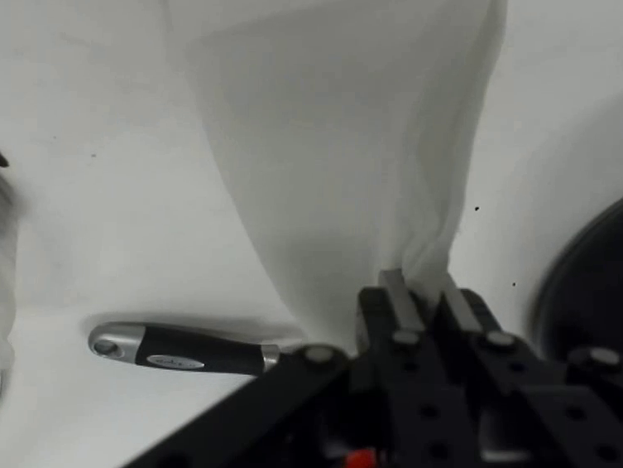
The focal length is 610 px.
the surface at x=496, y=349 vs the surface at x=146, y=164 farther	the surface at x=146, y=164
the ladle at x=211, y=353 camera depth	423 millimetres
the surface at x=415, y=16 distance from lens	323 millimetres
